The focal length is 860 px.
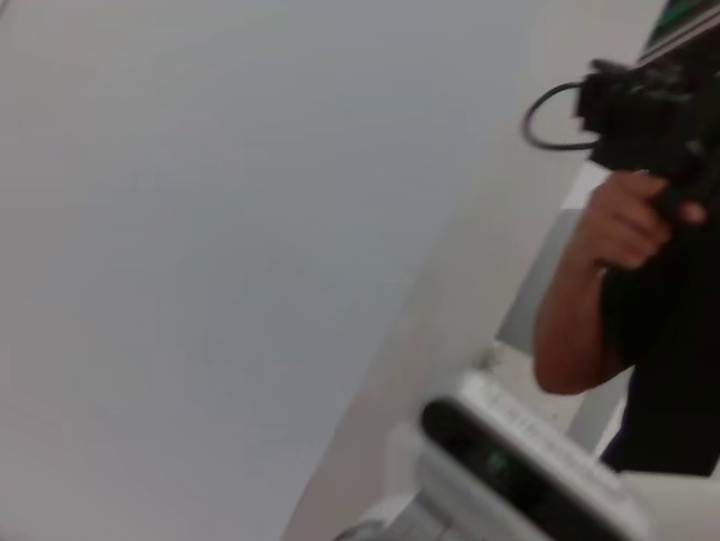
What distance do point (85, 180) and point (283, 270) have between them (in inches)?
6.42

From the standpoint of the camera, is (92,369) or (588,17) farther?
(588,17)

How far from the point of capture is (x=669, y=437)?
2.592ft

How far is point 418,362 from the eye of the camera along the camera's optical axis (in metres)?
1.41

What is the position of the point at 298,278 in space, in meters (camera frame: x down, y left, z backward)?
(0.006, 0.047, -0.651)

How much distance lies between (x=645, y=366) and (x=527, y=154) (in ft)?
2.14

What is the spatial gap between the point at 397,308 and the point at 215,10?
26.0 cm

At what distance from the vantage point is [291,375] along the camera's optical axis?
25.82 inches

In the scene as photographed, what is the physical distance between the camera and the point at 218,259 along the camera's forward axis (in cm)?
65.0

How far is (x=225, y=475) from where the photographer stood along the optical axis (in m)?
0.66

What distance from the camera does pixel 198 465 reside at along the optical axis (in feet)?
2.17

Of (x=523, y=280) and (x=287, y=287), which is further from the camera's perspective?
(x=523, y=280)

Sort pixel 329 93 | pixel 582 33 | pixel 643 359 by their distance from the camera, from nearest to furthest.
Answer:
pixel 329 93, pixel 643 359, pixel 582 33

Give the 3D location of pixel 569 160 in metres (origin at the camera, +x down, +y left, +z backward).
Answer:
(-0.184, -0.349, -1.457)

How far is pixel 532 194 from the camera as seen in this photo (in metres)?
1.44

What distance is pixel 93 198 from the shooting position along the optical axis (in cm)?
64.4

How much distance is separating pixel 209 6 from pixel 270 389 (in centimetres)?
29.1

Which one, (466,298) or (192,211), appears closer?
(192,211)

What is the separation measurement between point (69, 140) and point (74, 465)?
9.87 inches

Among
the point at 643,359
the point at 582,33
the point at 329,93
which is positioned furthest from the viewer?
the point at 582,33

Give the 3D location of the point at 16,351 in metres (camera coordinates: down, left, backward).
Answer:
(0.062, 0.264, -0.654)

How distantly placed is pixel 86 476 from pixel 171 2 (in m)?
0.37

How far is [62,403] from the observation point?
2.163 ft
